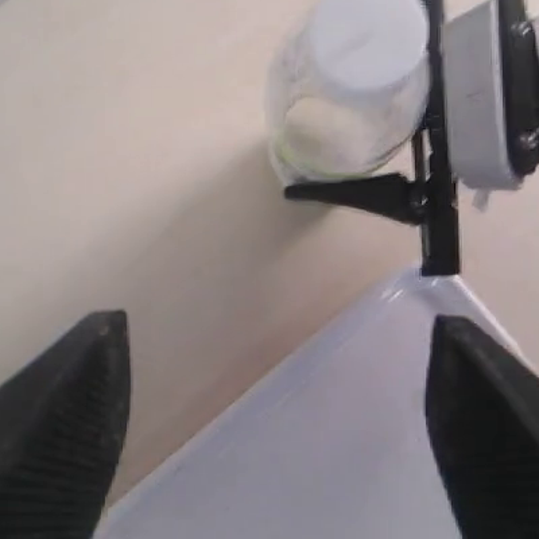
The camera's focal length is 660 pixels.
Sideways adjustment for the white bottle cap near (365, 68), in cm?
2.5 centimetres to the right

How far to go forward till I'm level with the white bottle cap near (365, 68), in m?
~0.097 metres

